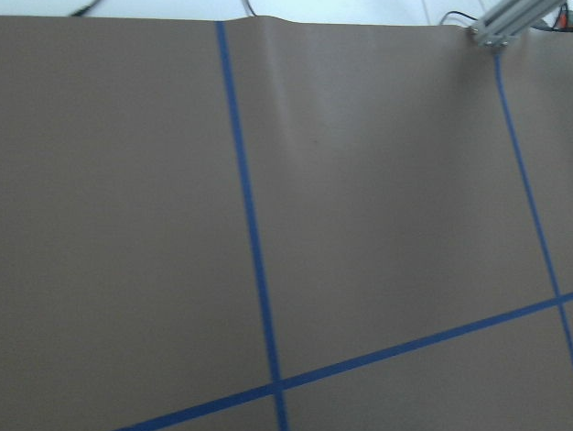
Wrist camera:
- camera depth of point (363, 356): 45.2 centimeters
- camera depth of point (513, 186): 57.8 centimeters
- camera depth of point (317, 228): 46.4 centimeters
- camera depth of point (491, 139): 58.1 centimeters
